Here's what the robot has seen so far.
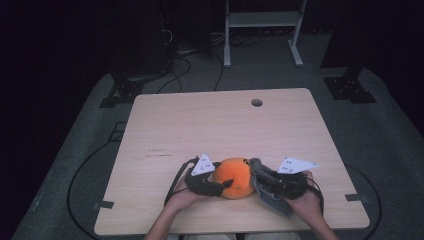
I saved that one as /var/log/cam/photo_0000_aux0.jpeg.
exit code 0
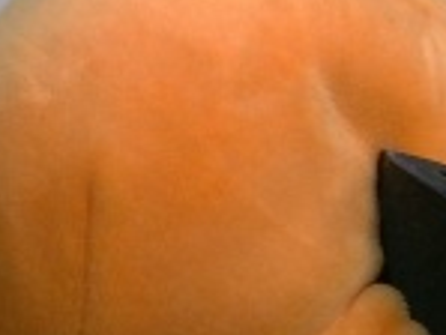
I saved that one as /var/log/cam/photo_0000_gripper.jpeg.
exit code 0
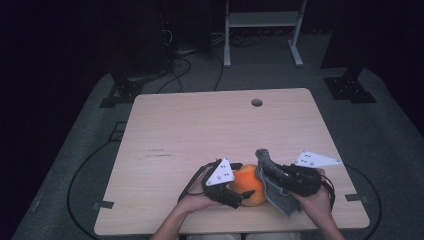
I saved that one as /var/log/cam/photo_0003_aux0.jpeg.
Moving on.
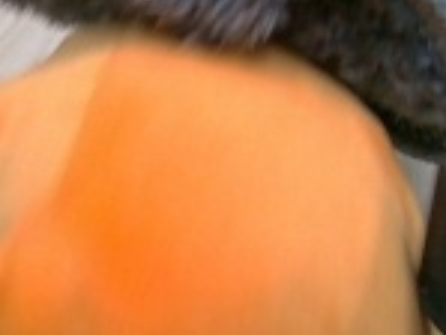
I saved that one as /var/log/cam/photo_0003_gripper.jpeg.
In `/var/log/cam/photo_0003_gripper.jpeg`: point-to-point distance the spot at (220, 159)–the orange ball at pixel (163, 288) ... 2.2cm
